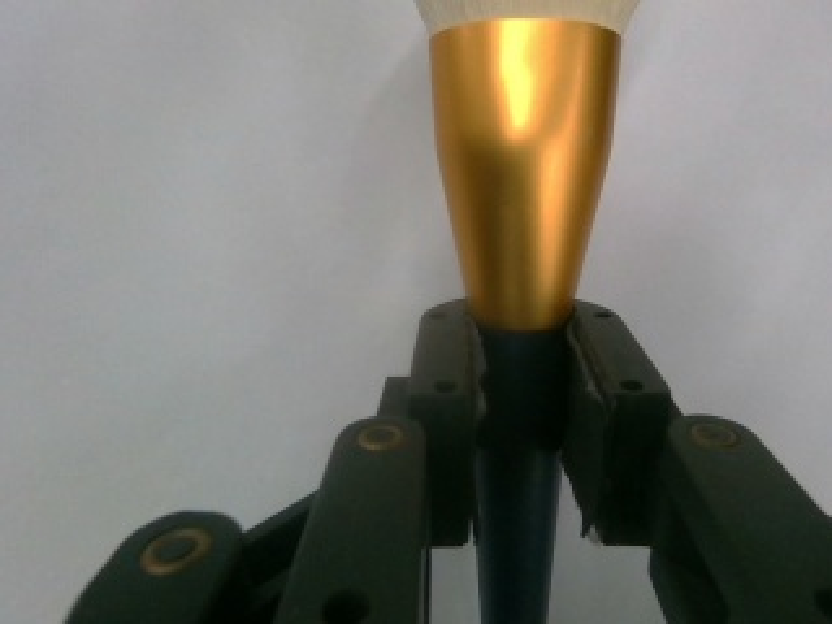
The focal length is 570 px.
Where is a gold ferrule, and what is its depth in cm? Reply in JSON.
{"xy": [526, 71], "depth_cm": 7.2}
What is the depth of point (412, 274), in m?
0.14
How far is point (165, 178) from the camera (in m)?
0.13
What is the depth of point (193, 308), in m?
0.13
